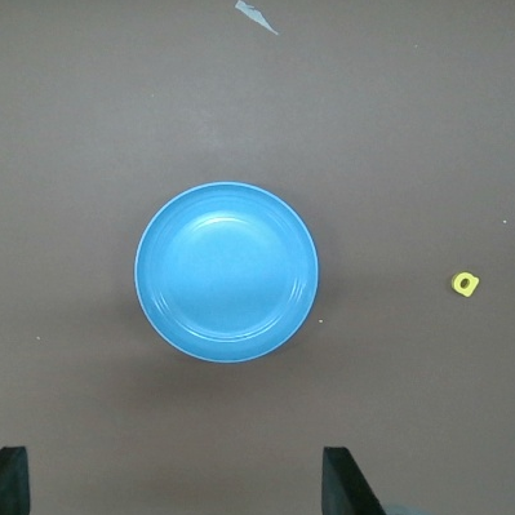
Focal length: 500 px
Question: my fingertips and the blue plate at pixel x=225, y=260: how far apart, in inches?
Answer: 16 inches, roughly.

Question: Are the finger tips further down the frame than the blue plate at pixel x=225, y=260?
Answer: Yes.

